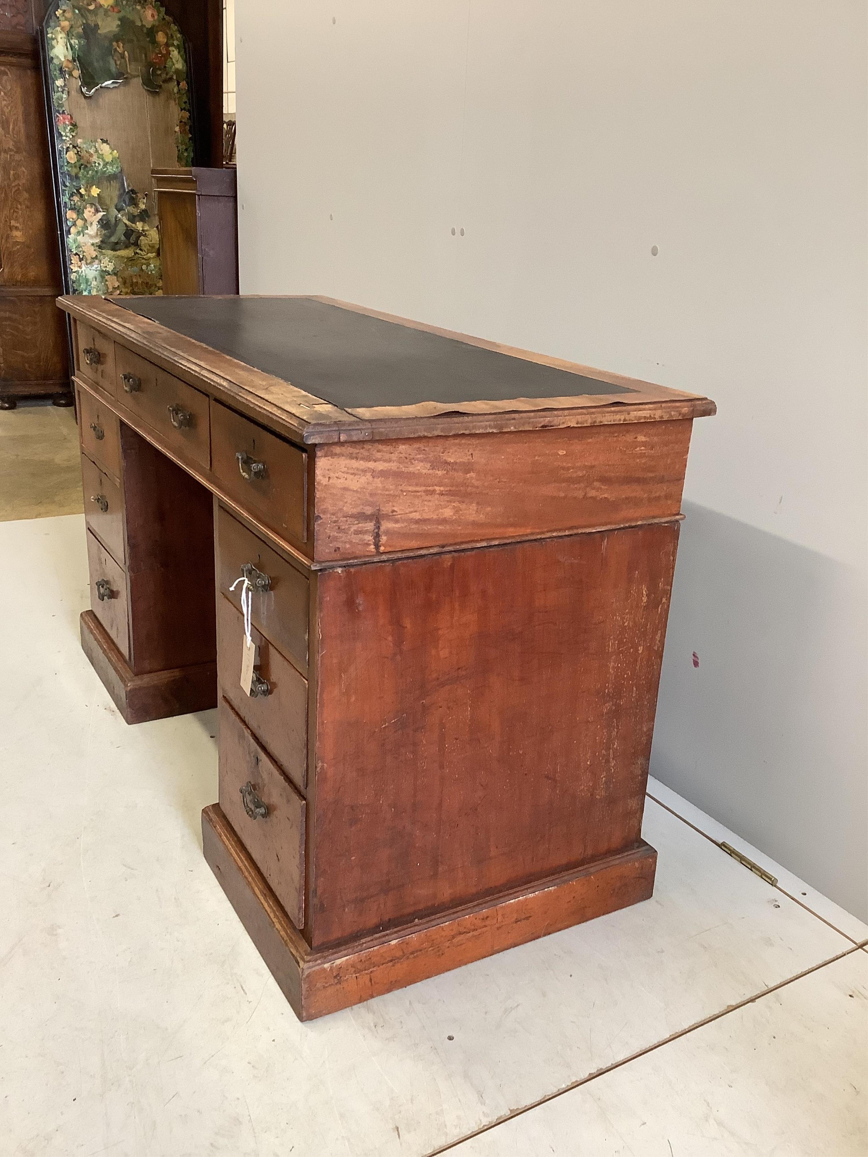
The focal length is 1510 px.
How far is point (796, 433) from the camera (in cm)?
249.7
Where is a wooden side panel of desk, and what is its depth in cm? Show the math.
Position in the image: (480, 720)
Edge pixels: (310, 928), (671, 522)
Apparent size = √((671 − 310)² + (928 − 522)²) = 543 px
True size ≈ 81.5 cm
Distance = focal length × true size ÷ apparent size = 1510 × 81.5 ÷ 543 = 226.6 cm
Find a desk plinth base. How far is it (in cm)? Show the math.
Position in the image: (417, 940)
Edge pixels: (250, 936), (649, 895)
Apparent size = √((649 − 250)² + (936 − 895)²) = 401 px
True size ≈ 62.8 cm
Distance = focal length × true size ÷ apparent size = 1510 × 62.8 ÷ 401 = 236.5 cm
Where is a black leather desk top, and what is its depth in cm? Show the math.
Position in the image: (357, 353)
Edge pixels: (116, 302), (630, 390)
Apparent size = √((630 − 116)² + (390 − 302)²) = 521 px
True size ≈ 85.7 cm
Distance = focal length × true size ÷ apparent size = 1510 × 85.7 ÷ 521 = 248.4 cm
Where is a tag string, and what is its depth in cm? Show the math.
Position in the image: (245, 604)
Edge pixels: (242, 575), (250, 646)
Apparent size = √((250 − 242)² + (646 − 575)²) = 71 px
True size ≈ 10.7 cm
Distance = focal length × true size ÷ apparent size = 1510 × 10.7 ÷ 71 = 227.6 cm
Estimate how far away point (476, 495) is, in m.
2.119
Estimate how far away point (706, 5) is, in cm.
254.8
